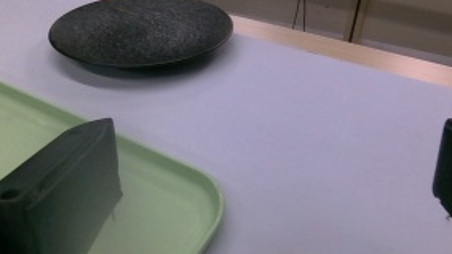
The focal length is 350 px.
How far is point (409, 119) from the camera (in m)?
0.315
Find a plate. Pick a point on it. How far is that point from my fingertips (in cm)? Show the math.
Where the fingertips would meet: pixel (271, 136), depth ≈ 11.2 cm
Plate: pixel (144, 31), depth ≈ 42.9 cm
Ahead = object depth - fingertip depth = 42.9 - 11.2 = 31.7 cm
Right of the fingertips ≈ -13.1 cm
Down from the fingertips ≈ -10.7 cm
Distance = √(ahead² + right² + down²) = √(31.7² + (-13.1)² + (-10.7)²) = 35.9 cm
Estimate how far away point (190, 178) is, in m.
0.235
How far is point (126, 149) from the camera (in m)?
0.257
